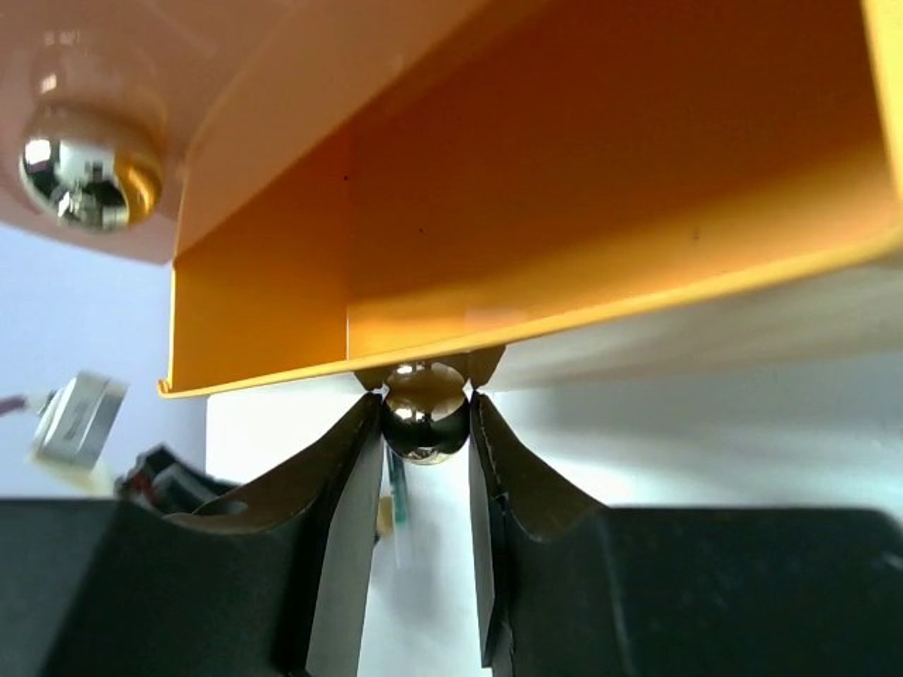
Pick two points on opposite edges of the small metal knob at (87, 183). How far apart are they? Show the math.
Physical size ≈ 2.1 cm
Edge pixels: (75, 226), (107, 117)
Apparent size = √((107 − 75)² + (226 − 117)²) = 114 px
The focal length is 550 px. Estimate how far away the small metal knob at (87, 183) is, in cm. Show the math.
Distance = focal length × physical size ÷ apparent size = 550 × 2.1 ÷ 114 = 10.1 cm
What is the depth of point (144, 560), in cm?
3.7
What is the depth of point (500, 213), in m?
0.184
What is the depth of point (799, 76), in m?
0.122
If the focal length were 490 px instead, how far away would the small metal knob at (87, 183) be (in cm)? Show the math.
Distance = focal length × physical size ÷ apparent size = 490 × 2.1 ÷ 114 = 9.0 cm
